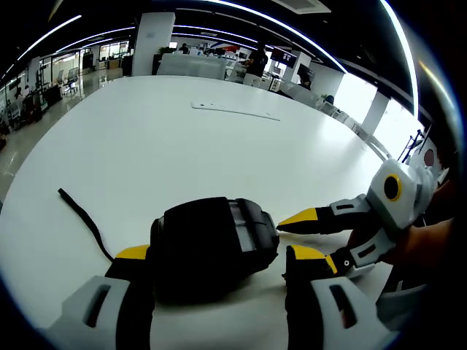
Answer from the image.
So how far is the point at (x=236, y=55) from the case at (x=212, y=244) (inches)? Number only. 260
For this image, determine the depth of the case at (x=212, y=244). (in inches) Number only. 3
How far is the point at (x=308, y=101) from where the picture was taken (inches)? Number only. 63
Measure how far the point at (x=342, y=274) and the point at (x=354, y=164) are from each other. (in inches) Number only. 21
Estimate the camera's range to the point at (x=354, y=164). (in inches) Number only. 18
From where this photo was taken, how far away is the point at (x=115, y=214) (inches)? Number only. 5
